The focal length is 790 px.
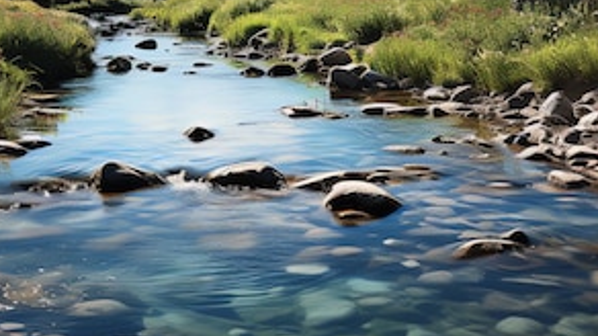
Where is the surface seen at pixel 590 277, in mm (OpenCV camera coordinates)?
(2209, 835, 6443)

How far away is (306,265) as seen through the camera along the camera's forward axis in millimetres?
6600

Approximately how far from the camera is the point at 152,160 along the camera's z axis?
35.1ft

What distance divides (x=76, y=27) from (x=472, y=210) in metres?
20.2

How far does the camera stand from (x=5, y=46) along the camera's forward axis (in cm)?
2010

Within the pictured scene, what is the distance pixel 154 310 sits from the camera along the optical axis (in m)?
5.51

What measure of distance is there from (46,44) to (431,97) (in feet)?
35.2

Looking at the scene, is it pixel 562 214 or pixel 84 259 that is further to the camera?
pixel 562 214

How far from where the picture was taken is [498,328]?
213 inches

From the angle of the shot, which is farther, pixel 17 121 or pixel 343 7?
pixel 343 7

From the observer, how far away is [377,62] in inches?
786

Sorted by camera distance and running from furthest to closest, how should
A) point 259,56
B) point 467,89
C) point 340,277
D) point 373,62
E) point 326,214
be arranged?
point 259,56, point 373,62, point 467,89, point 326,214, point 340,277

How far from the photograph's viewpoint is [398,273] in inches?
254

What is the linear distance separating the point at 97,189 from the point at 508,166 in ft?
17.1

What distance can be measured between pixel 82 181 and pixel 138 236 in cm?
241

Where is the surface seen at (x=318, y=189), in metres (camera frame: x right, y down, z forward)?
(0.21, 0.25, 9.29)

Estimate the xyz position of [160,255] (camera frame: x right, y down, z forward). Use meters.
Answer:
(-1.20, 0.75, 6.76)

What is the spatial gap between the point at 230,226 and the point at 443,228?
2.02 m

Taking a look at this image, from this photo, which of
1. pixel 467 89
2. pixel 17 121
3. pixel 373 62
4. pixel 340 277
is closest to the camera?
pixel 340 277

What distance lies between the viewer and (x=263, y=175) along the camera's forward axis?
31.1ft

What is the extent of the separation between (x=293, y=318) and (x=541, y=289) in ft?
6.29

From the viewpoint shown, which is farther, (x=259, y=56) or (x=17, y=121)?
(x=259, y=56)

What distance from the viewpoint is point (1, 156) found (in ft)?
34.8
